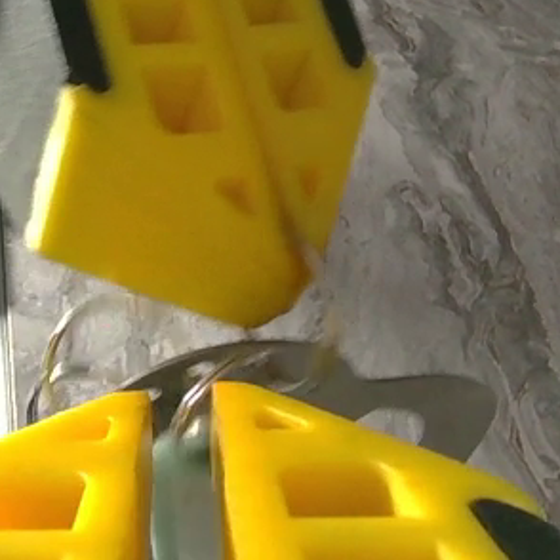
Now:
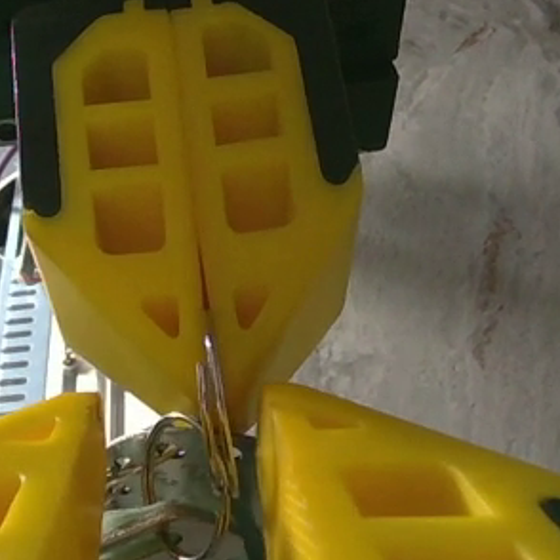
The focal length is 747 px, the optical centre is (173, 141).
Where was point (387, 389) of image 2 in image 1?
hidden
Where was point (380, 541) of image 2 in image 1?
on the gripper
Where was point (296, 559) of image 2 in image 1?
on the gripper
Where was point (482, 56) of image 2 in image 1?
hidden
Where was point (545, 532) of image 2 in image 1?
on the gripper
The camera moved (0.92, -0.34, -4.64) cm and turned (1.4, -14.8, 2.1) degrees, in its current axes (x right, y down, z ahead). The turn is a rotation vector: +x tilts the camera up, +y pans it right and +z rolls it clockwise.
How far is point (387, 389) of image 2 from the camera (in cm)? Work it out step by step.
Match in image 1: hidden, so can't triangulate
Depth by eye ≈ 42.4 cm
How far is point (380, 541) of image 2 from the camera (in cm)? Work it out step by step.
Match in image 1: it moves with the camera, so can't triangulate
Depth by eye ≈ 5.9 cm
